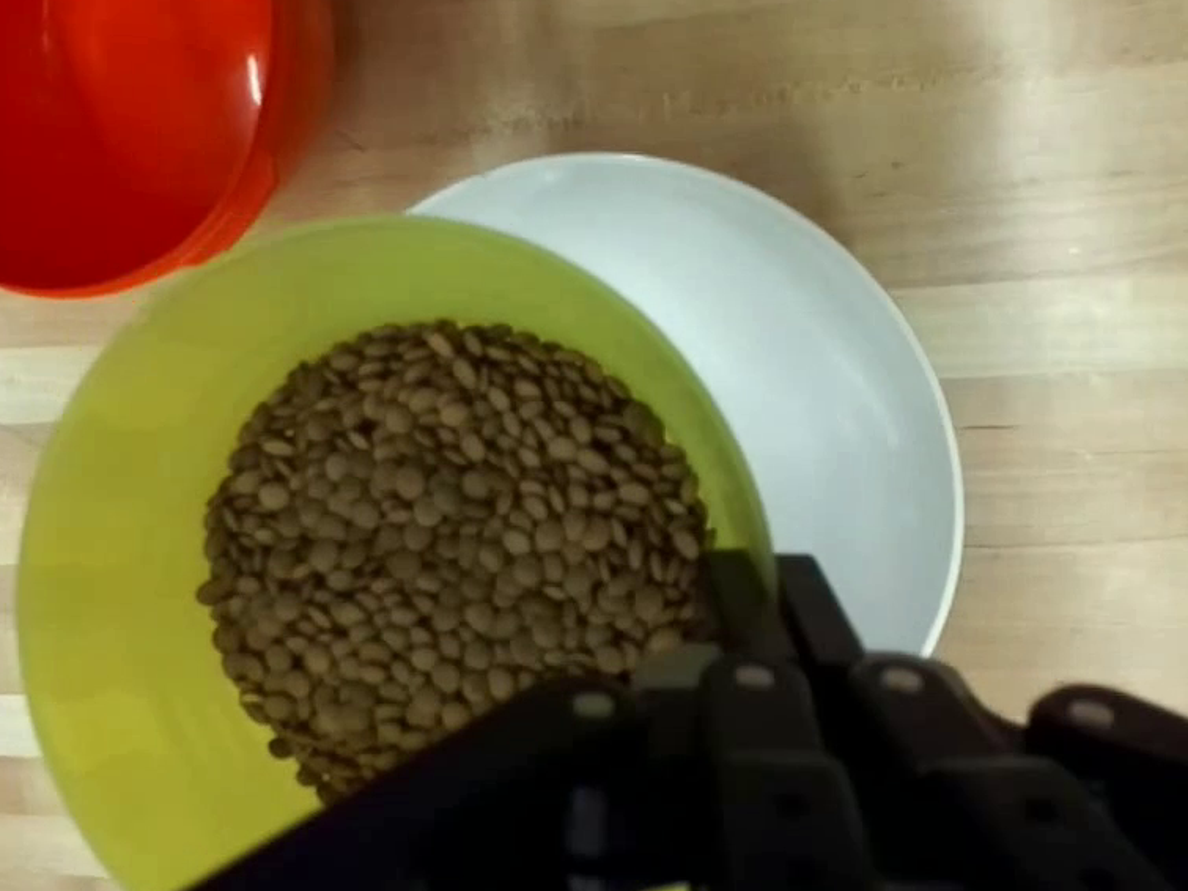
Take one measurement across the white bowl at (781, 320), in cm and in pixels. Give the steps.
Physical size ≈ 13.3 cm
Edge pixels: (553, 156), (960, 548)
Size in pixels = √((960 − 553)² + (548 − 156)²) = 565 px
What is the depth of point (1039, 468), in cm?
33.3
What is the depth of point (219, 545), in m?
0.214
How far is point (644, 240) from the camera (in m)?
0.302
